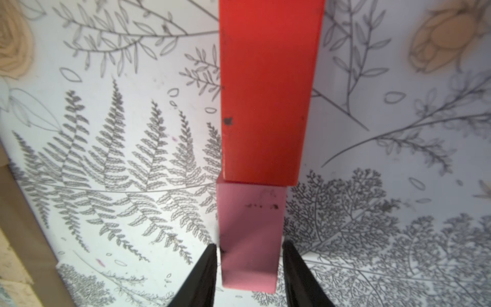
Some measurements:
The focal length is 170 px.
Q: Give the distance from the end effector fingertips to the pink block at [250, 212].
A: 34mm
